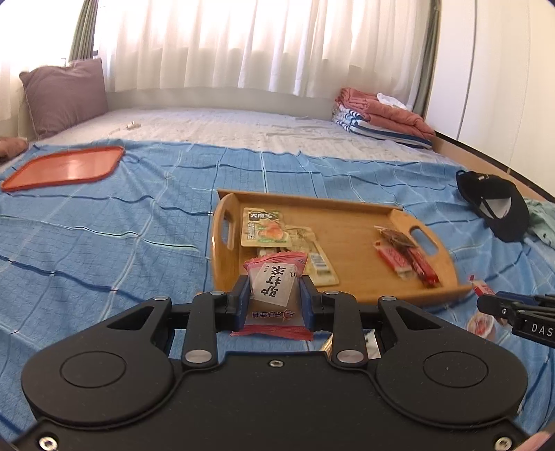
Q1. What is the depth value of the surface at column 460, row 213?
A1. Roughly 57.2 cm

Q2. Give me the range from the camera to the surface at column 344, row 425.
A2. Roughly 3.8 cm

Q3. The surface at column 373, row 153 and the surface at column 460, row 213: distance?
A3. Roughly 51.1 cm

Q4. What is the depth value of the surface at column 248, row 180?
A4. Roughly 54.0 cm

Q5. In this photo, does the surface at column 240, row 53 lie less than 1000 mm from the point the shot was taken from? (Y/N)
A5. N

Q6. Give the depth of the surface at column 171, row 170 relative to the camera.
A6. Roughly 54.8 cm

